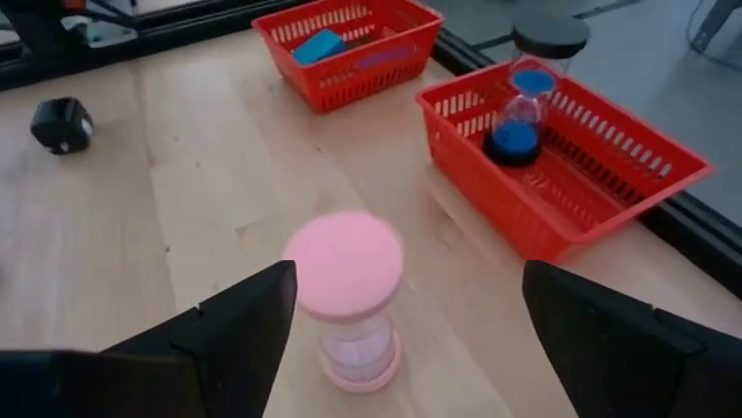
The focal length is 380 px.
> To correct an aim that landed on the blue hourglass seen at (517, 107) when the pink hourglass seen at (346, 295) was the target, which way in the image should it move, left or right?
Left
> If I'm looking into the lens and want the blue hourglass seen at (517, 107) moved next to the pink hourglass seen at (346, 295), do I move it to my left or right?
Right
